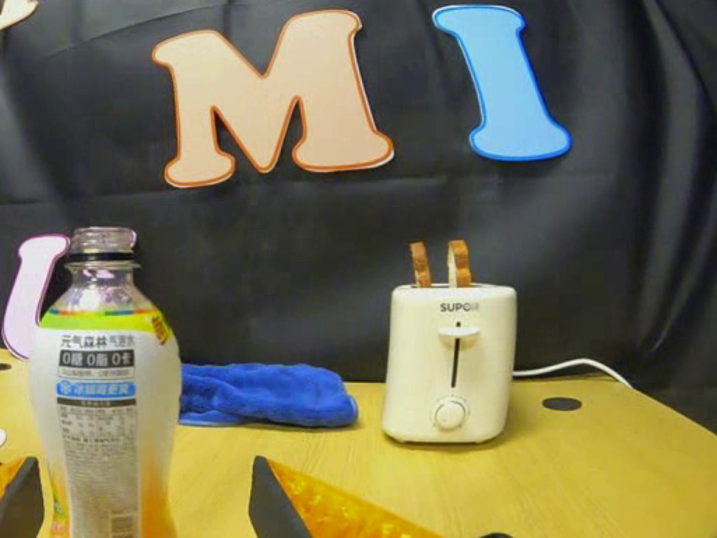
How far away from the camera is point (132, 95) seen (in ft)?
2.351

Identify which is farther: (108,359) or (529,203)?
(529,203)

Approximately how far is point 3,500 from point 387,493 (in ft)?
1.022

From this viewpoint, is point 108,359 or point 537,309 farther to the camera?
point 537,309

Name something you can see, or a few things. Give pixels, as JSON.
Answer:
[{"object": "tabletop", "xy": [590, 485]}]

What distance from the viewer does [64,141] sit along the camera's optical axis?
2.382 ft

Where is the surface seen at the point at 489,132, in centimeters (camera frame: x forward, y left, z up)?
(66.6, -22.5, 23.0)

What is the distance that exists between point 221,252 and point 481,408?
1.666 feet

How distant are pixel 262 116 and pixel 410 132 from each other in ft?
0.811

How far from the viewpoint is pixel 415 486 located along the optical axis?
34.7cm

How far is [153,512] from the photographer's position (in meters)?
0.154

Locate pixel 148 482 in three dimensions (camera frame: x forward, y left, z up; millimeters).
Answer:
(150, 76, -101)

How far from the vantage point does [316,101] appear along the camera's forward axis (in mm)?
698

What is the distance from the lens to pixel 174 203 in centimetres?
70.9

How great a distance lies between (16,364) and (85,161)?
475 millimetres

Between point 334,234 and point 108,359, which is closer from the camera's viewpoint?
point 108,359

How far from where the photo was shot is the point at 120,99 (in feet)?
2.355

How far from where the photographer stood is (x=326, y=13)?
69.3cm
